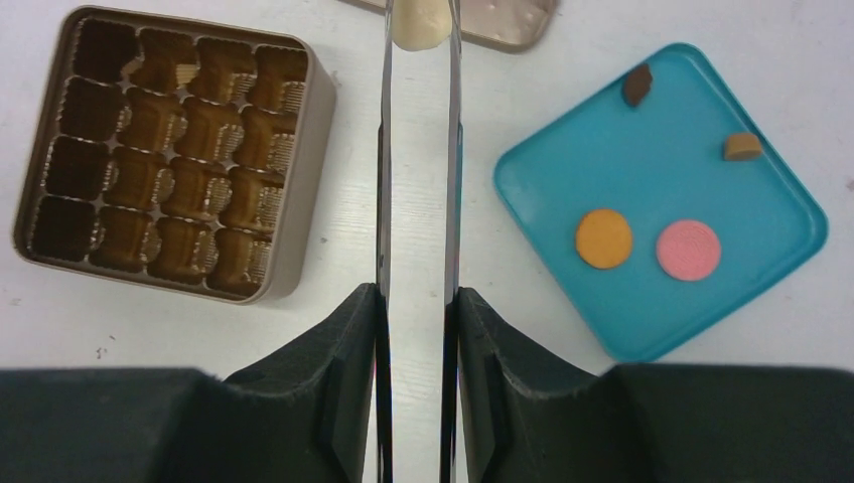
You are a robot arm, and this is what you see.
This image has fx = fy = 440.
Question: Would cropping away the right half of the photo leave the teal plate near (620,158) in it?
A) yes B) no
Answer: B

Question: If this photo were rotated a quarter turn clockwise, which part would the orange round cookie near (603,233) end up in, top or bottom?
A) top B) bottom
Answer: B

